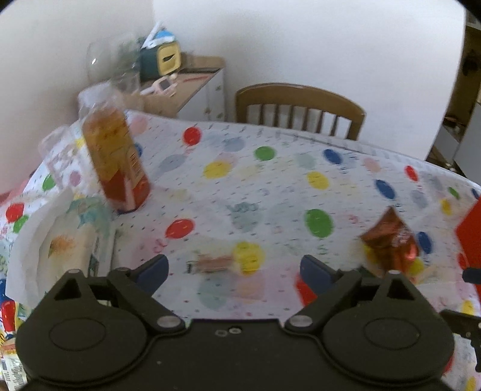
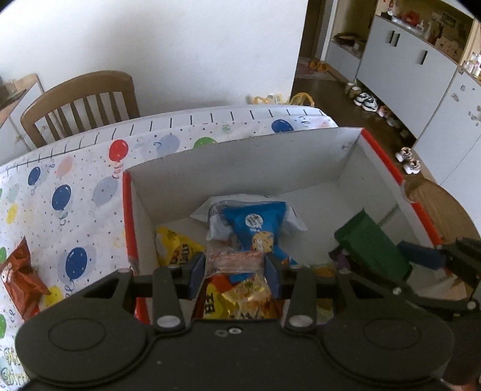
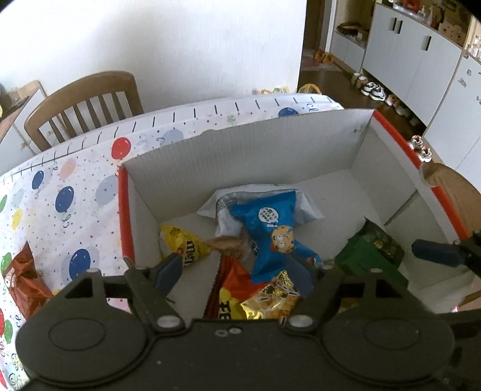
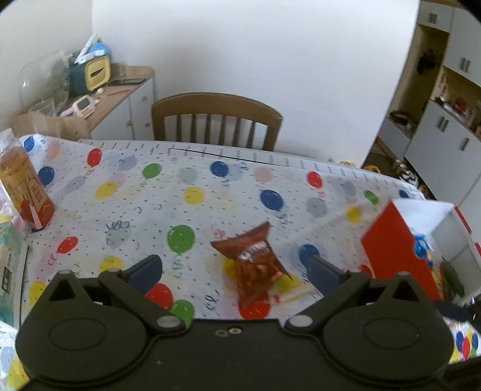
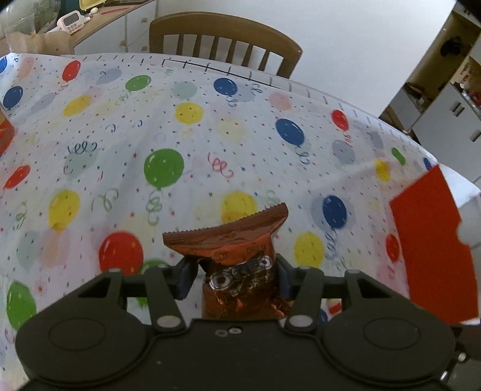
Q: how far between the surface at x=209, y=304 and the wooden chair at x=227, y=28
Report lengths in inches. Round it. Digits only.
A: 26
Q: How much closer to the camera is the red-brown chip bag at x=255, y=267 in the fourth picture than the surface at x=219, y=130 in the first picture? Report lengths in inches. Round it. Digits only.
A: 7
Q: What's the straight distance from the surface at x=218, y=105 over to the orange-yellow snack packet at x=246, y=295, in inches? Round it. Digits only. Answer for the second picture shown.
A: 42
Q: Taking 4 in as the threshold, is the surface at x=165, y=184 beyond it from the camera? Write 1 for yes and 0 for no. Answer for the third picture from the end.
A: 1
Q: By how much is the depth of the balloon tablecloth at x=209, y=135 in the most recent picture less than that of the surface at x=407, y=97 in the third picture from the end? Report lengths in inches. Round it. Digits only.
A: 41
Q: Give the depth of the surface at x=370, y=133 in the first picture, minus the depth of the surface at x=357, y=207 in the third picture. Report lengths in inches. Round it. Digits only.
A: 29
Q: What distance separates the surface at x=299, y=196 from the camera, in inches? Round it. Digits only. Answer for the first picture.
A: 13
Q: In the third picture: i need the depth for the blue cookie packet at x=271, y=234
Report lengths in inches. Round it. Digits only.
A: 7
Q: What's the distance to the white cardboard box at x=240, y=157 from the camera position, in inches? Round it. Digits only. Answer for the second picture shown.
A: 9
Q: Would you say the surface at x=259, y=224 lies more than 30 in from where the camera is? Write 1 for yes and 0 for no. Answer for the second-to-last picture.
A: 0
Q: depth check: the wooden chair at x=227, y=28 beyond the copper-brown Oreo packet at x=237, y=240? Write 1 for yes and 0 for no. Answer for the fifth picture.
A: 1
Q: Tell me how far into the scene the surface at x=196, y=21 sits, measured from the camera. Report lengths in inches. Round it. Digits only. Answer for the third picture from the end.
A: 26
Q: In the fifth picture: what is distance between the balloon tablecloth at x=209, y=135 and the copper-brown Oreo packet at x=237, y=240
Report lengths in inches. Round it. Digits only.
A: 7
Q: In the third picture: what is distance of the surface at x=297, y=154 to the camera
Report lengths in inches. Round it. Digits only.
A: 9
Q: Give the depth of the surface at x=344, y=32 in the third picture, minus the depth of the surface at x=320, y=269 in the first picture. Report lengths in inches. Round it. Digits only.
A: 62
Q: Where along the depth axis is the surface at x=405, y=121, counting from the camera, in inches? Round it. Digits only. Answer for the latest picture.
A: 74
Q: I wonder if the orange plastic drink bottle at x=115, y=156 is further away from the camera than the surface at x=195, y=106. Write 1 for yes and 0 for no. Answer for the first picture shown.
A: 0
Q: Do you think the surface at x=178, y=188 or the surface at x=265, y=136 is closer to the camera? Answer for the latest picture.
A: surface at x=178, y=188
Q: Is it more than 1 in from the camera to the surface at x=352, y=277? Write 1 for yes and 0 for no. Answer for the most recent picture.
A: 1
